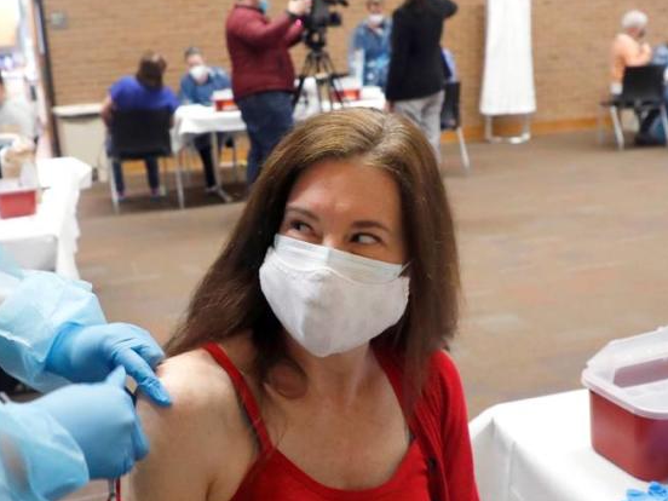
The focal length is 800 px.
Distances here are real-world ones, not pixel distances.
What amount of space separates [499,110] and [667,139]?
1.65 meters

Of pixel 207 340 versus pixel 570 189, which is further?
pixel 570 189

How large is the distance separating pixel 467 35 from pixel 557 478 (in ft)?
26.5

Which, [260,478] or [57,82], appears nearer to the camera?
[260,478]

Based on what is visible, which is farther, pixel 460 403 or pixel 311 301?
pixel 460 403

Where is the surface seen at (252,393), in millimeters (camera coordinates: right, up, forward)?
(-107, -188, 1034)

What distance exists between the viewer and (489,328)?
3.50 m

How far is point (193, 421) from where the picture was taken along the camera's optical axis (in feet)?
3.12

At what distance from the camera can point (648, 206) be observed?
5567 mm

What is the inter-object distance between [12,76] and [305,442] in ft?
36.6

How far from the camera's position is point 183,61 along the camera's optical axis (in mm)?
7695

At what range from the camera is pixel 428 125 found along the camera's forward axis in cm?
578

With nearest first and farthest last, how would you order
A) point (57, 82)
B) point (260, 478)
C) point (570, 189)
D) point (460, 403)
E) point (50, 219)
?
1. point (260, 478)
2. point (460, 403)
3. point (50, 219)
4. point (570, 189)
5. point (57, 82)

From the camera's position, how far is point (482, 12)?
344 inches

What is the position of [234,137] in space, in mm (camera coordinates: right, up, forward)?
(-845, 954, 6699)

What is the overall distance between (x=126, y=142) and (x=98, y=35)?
2019 millimetres

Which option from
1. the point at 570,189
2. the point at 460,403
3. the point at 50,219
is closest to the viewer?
the point at 460,403

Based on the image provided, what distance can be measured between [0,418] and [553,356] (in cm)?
286

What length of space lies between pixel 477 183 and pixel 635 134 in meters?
2.87

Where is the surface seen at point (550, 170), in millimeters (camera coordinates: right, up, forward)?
(1830, 683, 7083)

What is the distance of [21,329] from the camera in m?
0.89

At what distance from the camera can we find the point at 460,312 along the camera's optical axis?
49.5 inches

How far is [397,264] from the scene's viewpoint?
3.58 ft
